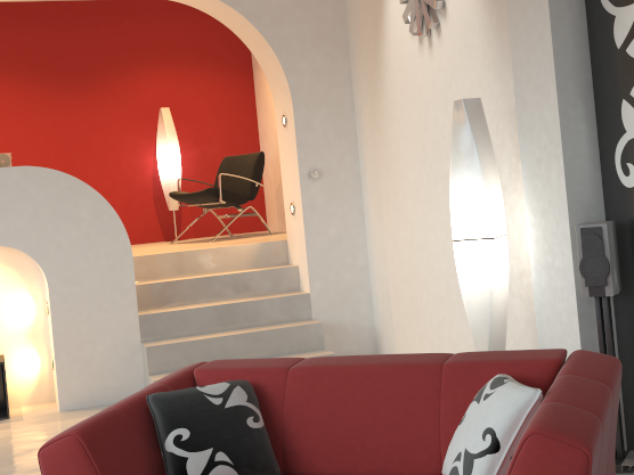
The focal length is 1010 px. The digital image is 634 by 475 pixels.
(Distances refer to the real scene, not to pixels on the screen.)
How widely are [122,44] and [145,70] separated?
0.34 meters

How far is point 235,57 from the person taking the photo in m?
10.6

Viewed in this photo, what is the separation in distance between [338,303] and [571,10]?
3.68 meters

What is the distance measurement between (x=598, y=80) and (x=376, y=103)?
113 inches

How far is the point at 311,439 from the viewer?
3666 millimetres

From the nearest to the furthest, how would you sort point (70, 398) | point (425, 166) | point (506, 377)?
point (506, 377) < point (425, 166) < point (70, 398)

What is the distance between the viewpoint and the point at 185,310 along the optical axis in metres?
7.49

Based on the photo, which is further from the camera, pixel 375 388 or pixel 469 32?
pixel 469 32

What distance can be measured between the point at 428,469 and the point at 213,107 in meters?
7.54

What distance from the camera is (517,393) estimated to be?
122 inches

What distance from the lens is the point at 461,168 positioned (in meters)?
5.17

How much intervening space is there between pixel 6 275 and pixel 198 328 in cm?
147

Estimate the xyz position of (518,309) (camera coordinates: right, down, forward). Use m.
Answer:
(1.13, 0.40, 5.69)

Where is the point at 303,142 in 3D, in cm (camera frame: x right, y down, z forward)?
(-10, -73, 775)

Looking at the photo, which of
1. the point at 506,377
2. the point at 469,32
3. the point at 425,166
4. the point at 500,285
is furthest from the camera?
the point at 425,166

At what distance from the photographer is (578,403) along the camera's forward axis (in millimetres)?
2986

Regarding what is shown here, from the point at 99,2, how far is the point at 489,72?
570 cm

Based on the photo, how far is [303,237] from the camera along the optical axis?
7.79 metres

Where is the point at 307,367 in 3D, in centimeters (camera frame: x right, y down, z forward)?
(-3, 48, 379)

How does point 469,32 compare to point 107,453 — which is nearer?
point 107,453

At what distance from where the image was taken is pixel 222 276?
7829 mm

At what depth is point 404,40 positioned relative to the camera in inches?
268

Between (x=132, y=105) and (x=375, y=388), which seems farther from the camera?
(x=132, y=105)
